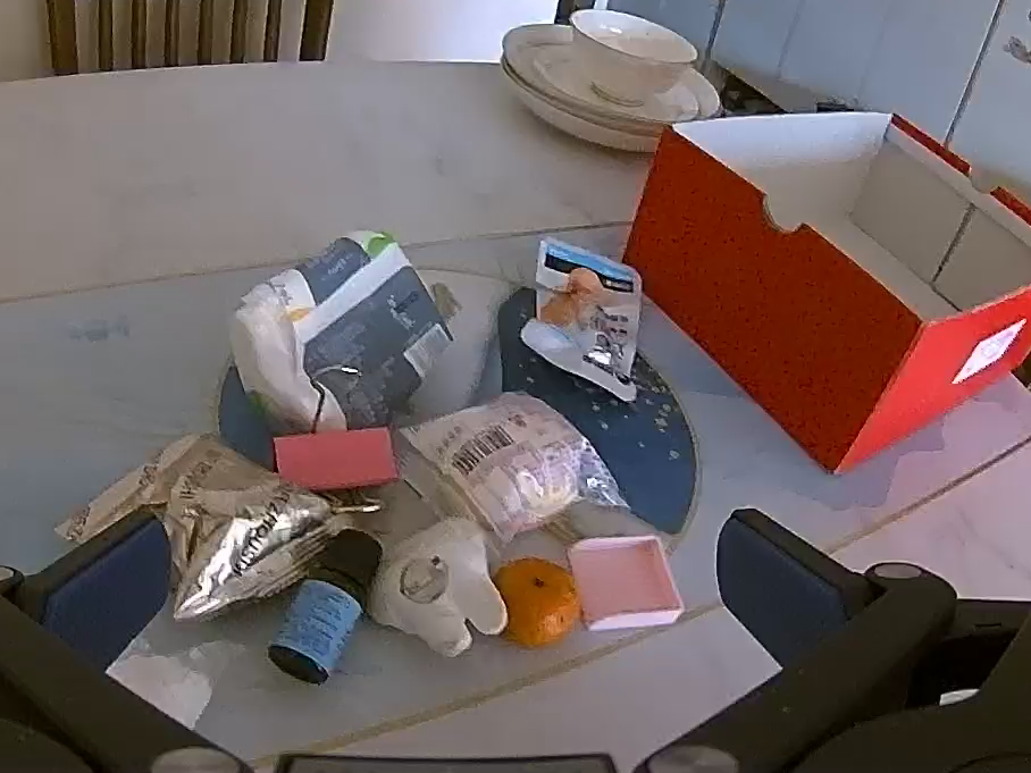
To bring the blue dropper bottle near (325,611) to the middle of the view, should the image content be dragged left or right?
right
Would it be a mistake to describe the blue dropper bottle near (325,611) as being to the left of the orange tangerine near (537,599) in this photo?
no
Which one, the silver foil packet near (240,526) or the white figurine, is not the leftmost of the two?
the white figurine
